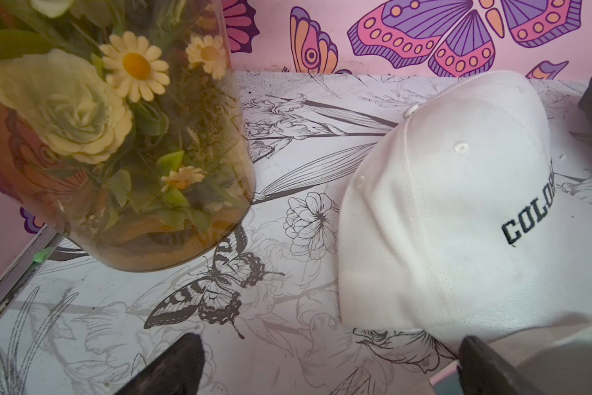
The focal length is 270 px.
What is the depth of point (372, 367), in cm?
15.8
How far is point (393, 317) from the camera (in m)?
0.158
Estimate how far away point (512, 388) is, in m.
0.074
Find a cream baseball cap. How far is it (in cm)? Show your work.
Location: (472, 250)
Edges: (519, 330), (531, 86)
Size in the image = sqrt((531 - 519)**2 + (330 - 86)**2) = 244 px
Real size ~ 14.9 cm
Depth = focal length * real size / size in the image = 270 * 14.9 / 244 = 16.5 cm
